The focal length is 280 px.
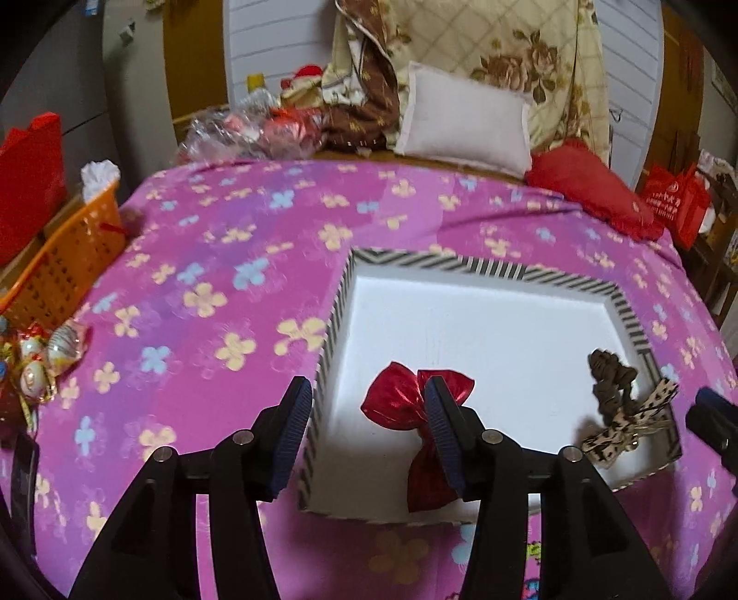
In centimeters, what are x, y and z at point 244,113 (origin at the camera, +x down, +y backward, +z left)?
(-58.2, -63.4, 37.2)

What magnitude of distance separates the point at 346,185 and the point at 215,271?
0.27m

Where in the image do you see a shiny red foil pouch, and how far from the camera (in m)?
(418, 416), 0.177 m

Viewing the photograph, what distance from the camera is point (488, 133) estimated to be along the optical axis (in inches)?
24.50

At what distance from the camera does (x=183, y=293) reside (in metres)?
0.26

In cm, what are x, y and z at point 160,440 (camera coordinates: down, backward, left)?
(10.3, -16.2, 16.6)

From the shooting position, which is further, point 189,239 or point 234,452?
point 189,239

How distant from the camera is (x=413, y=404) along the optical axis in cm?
18.0

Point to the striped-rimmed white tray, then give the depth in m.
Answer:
(485, 270), 0.263 m

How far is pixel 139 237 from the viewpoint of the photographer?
355mm

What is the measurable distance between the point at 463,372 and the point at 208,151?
74.4 centimetres

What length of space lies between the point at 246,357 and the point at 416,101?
0.82 metres

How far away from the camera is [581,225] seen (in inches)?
16.54

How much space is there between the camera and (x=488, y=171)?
2.130 feet

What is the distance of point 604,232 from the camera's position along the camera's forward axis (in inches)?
16.39

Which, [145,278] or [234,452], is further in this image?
[145,278]

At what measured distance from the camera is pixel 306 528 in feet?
0.44

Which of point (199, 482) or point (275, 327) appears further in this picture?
point (275, 327)

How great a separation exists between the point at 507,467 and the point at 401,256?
222 millimetres
